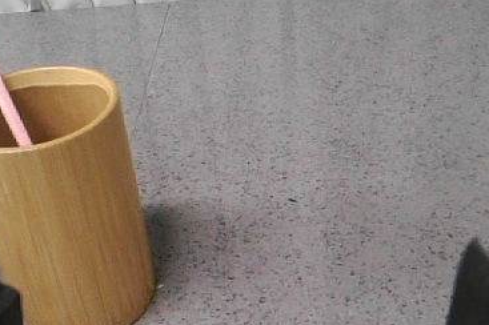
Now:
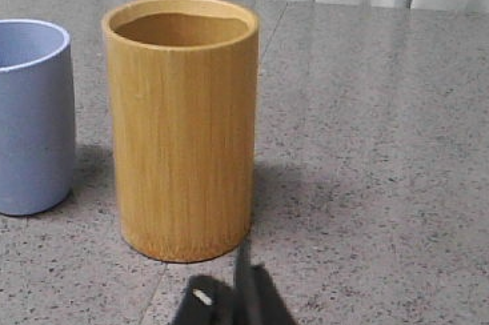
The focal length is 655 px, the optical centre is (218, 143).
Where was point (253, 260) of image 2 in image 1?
out of view
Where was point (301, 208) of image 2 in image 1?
[205, 252]
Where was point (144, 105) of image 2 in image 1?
[8, 208]
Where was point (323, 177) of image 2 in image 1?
[224, 210]
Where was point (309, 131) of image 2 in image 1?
[205, 156]
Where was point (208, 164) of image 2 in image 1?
[92, 249]
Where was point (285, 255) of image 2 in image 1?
[194, 312]
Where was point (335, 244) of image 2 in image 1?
[242, 289]
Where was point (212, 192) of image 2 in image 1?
[103, 273]
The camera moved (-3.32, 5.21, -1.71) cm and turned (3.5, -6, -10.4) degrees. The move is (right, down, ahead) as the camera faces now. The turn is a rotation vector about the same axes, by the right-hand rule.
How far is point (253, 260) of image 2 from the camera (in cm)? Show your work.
Same point in image 1: out of view, so can't triangulate
Estimated depth ≈ 37.3 cm
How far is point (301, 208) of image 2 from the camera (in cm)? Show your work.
Same point in image 1: (205, 252)
Lens distortion: small
Without the rotation = (205, 252) rotated by (-3.5, 6, 10.4) degrees = (250, 296)
Parallax in y = 296 − 208 = 88 px
Pixels from centre = 296 − 143 = 153 px
Depth = (focal length × move down − pixels from centre × move ahead) / parallax = (655 × 5.21 − 153 × (-1.71)) / 88 = (3412.55 − (-261.63)) / 88 = 3674.18 / 88 = 41.8 cm
